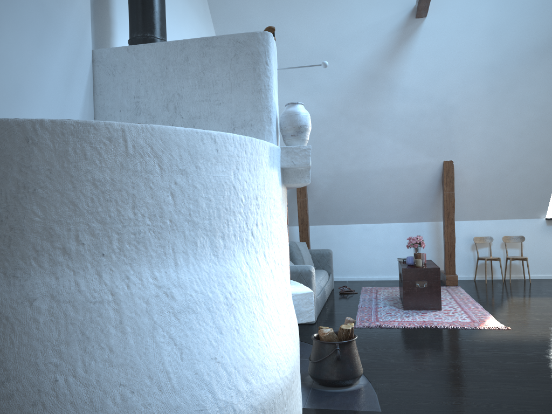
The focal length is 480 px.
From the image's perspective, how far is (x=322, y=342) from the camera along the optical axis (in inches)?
128

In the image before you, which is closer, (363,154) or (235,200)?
(235,200)

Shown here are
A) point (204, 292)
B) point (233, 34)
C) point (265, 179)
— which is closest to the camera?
point (204, 292)

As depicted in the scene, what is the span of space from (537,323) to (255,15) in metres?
4.76

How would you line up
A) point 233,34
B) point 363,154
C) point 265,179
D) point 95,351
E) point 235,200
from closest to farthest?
point 95,351
point 235,200
point 265,179
point 233,34
point 363,154

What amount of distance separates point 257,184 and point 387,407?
155 centimetres

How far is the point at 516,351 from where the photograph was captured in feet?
12.6

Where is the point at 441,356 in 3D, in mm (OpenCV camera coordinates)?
(1312, 1188, 3796)

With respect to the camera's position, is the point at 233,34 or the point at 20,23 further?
the point at 233,34

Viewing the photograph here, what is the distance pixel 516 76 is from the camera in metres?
6.12

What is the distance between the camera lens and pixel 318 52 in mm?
6247

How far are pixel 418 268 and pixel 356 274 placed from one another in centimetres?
261

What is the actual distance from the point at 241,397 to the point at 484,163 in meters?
6.19

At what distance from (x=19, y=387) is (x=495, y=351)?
3.52 m

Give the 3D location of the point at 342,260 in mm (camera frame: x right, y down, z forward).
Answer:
(1134, 914, 8144)

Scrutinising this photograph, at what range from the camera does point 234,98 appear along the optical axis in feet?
9.69

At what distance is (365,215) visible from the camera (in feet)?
26.1

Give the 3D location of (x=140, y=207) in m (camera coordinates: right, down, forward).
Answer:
(-0.57, 0.00, 2.04)

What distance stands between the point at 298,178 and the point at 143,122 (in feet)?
3.48

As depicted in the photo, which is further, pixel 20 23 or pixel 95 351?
pixel 20 23

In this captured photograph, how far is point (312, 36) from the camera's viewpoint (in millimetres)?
6127

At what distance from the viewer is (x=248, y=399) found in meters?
1.91

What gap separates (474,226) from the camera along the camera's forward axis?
7.72m
